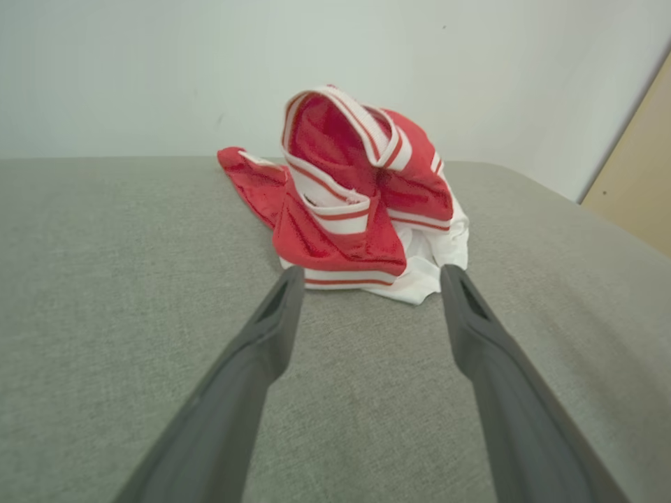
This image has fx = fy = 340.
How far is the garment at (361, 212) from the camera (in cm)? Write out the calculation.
True size ~ 14.8 cm
Endpoints: (292, 99), (417, 303)
Apparent size = sqrt((417 - 292)**2 + (303 - 99)**2) = 239 px
Distance = focal length * true size / apparent size = 340 * 14.8 / 239 = 21.1 cm
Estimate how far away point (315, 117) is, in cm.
19.2
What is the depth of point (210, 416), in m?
0.061
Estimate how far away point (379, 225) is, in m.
0.223
